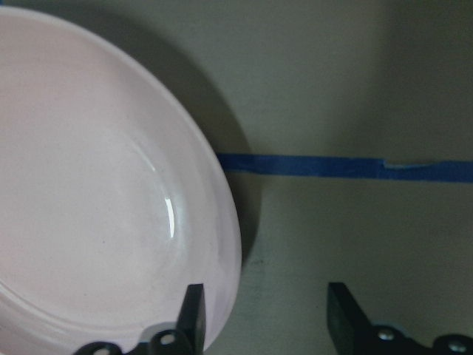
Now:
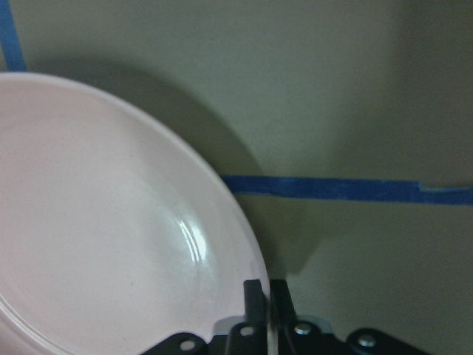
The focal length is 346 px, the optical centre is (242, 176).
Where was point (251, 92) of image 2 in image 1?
[246, 73]
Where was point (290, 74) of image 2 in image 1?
[284, 56]
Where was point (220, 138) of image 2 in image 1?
[215, 116]
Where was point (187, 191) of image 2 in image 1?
[180, 166]
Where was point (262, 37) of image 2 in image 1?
[259, 20]
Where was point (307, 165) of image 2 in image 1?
[296, 144]
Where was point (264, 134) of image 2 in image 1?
[257, 113]
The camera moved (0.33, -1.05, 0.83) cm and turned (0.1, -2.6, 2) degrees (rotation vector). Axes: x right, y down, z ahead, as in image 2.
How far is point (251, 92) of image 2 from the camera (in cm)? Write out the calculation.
Match in image 1: (246, 73)
Lens distortion: small
Corrected for the turn = (246, 73) rotated by (-0.1, 2.6, -2) degrees = (258, 73)
Disparity in y = 73 − 92 = -19 px
Pixels from centre = 73 − 176 = -103 px
Depth = (focal length × move down − pixels from centre × move ahead) ÷ disparity = (346 × (-1.05) − (-103) × 0.83) ÷ (-19) = (-363.3 − (-85.49)) ÷ (-19) = -277.81 ÷ (-19) = 14.6 cm
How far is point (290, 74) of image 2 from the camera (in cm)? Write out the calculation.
Match in image 1: (284, 56)
Lens distortion: small
Corrected for the turn = (284, 56) rotated by (-0.1, 2.6, -2) degrees = (296, 54)
Disparity in y = 54 − 74 = -20 px
Pixels from centre = 54 − 176 = -122 px
Depth = (focal length × move down − pixels from centre × move ahead) ÷ disparity = (346 × (-1.05) − (-122) × 0.83) ÷ (-20) = (-363.3 − (-101.26)) ÷ (-20) = -262.04 ÷ (-20) = 13.1 cm
